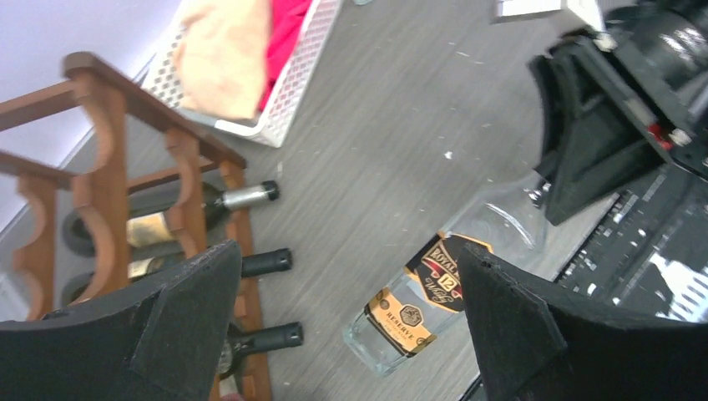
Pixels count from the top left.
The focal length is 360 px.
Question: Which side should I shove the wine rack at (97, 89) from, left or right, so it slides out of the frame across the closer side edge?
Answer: right

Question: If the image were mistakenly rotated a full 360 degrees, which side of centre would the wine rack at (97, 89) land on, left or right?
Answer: left

